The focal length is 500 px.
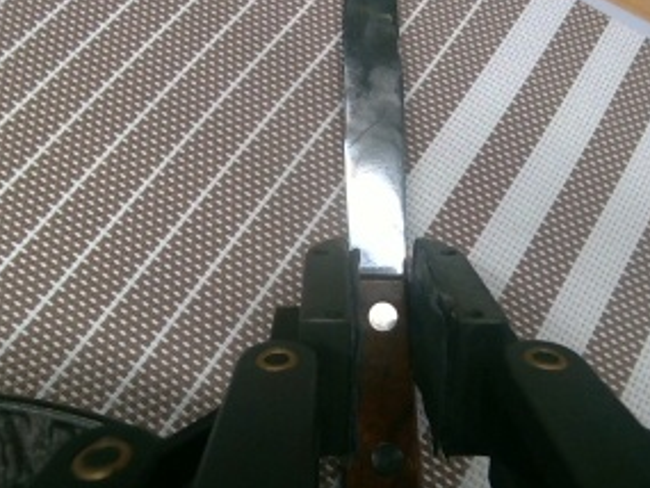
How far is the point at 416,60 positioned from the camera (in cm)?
13.6

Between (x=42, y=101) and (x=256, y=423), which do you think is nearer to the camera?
(x=256, y=423)

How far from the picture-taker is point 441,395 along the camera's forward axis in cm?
7.5

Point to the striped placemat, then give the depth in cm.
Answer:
(83, 149), 12.1 cm

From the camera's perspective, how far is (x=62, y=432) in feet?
0.221

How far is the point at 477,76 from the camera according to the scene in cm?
13.6

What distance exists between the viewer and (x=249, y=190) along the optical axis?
0.396 feet

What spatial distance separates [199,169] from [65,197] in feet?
0.103

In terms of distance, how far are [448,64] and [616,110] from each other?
49 millimetres

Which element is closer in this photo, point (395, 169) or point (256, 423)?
point (256, 423)

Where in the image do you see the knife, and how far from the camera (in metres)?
(375, 149), 0.100 metres

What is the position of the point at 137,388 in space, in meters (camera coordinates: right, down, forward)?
(-0.039, 0.031, 0.105)

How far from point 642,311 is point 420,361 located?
0.232ft

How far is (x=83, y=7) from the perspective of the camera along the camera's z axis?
0.134 meters

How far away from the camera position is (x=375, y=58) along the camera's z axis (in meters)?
0.110

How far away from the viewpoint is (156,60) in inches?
5.13

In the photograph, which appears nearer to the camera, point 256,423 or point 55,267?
point 256,423

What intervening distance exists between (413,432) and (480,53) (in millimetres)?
106

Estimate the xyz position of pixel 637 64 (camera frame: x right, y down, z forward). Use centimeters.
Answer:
(9.1, -5.2, 14.1)
